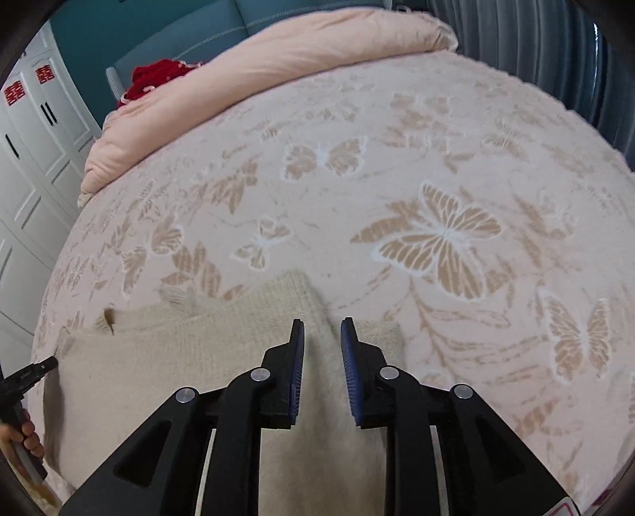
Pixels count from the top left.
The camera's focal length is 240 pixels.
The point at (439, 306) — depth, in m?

approximately 0.174 metres

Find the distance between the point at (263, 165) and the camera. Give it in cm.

approximately 34.7 centimetres

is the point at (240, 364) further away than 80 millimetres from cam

yes

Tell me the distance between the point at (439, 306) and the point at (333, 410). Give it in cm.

approximately 11.0 centimetres

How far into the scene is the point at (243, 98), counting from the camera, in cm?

approximately 64.2 centimetres

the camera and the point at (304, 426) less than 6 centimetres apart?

no

